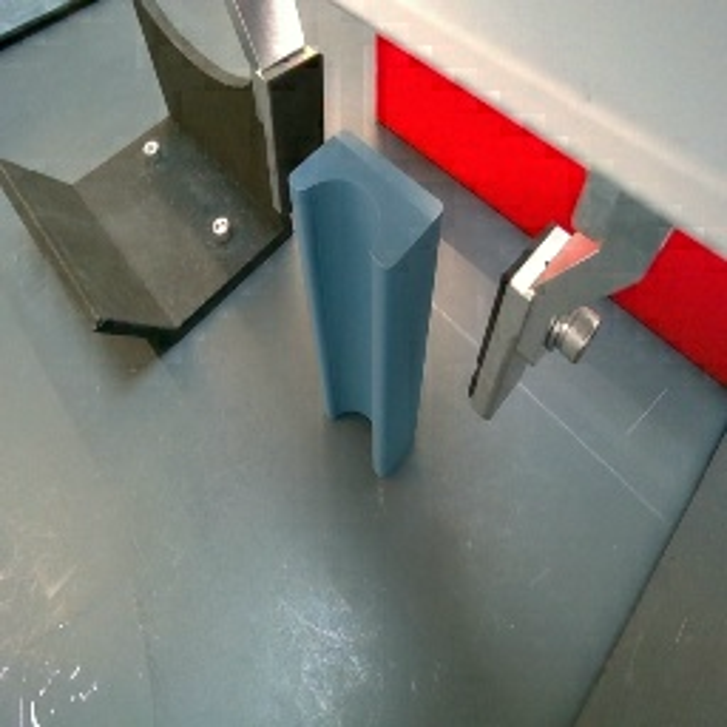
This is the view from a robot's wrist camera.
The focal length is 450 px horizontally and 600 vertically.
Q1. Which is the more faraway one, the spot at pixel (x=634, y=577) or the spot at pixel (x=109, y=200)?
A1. The spot at pixel (x=109, y=200)

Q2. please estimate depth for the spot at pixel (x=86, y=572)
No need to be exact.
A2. 7 inches

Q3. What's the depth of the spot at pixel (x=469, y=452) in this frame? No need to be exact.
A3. 8 inches

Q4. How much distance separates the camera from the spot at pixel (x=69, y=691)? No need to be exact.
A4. 6 inches

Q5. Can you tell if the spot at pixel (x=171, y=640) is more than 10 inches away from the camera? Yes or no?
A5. No

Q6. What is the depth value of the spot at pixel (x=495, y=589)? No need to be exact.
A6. 7 inches

